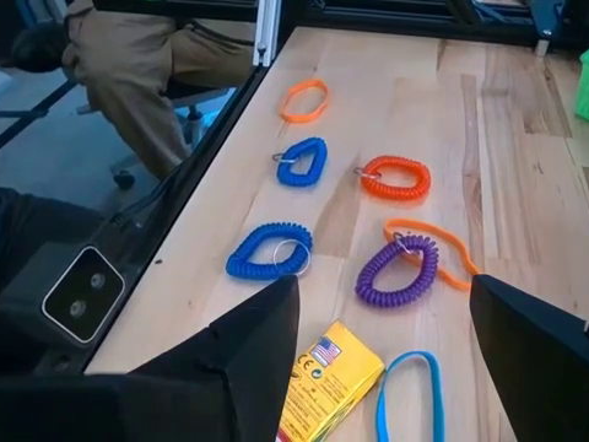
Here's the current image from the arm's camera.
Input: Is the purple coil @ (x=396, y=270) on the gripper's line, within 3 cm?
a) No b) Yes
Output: a) No
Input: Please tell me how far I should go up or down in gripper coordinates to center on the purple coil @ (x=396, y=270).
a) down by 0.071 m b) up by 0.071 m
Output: a) down by 0.071 m
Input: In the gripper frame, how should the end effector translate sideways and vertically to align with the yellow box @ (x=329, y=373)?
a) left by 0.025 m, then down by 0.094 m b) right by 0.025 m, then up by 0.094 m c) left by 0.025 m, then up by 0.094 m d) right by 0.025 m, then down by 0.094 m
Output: a) left by 0.025 m, then down by 0.094 m
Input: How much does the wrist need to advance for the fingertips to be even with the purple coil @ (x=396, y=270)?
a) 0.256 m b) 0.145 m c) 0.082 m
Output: b) 0.145 m
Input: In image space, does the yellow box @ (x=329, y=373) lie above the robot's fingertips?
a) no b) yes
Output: a) no
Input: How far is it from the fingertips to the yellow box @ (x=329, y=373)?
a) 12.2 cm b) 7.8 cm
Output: a) 12.2 cm
